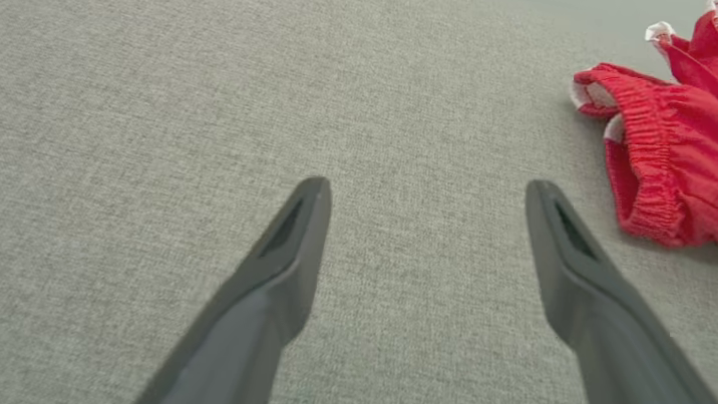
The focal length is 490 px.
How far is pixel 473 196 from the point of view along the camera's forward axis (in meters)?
0.217

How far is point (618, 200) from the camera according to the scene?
0.224m

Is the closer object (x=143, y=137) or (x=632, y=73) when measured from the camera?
(x=143, y=137)

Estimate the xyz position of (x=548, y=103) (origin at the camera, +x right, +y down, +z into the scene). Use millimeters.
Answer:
(114, -59, 280)

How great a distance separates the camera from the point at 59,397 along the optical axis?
148mm

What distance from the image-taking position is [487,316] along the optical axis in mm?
184

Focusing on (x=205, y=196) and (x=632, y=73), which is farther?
(x=632, y=73)

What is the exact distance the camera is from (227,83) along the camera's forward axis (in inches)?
9.14

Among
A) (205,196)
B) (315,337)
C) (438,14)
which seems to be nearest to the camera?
(315,337)

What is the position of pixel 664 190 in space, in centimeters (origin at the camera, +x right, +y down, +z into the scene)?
(13.7, -0.5, 20.5)

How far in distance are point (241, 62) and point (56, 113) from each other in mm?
82

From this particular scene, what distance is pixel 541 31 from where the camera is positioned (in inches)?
14.06

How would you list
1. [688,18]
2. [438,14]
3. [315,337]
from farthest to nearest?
[688,18] > [438,14] > [315,337]

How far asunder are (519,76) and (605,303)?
9.87 inches

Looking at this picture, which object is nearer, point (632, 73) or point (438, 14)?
point (632, 73)

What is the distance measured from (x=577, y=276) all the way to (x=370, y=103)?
0.182 metres

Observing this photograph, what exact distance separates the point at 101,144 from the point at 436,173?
138mm

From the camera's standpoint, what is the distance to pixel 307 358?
0.165m

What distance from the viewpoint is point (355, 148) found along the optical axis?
0.222m

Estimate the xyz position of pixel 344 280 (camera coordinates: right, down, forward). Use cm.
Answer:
(-0.5, 2.8, 18.2)

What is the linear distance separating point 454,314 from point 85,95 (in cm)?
17.6

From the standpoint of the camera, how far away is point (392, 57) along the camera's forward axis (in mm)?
276

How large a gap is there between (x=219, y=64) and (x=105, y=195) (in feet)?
0.289
